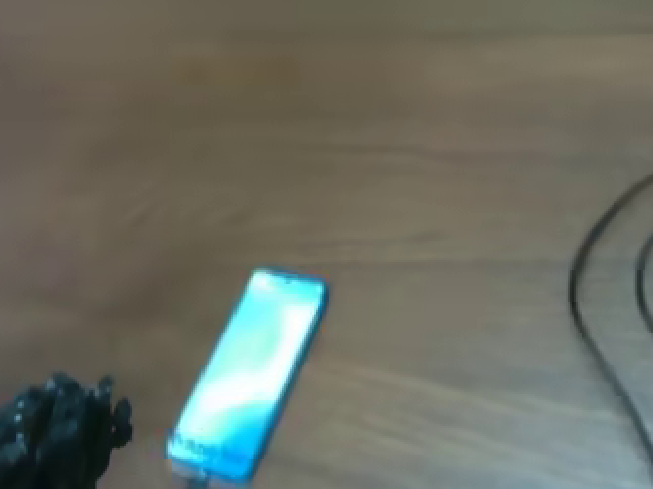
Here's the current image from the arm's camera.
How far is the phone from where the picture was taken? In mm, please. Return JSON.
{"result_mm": 473}

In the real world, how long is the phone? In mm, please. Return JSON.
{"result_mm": 165}

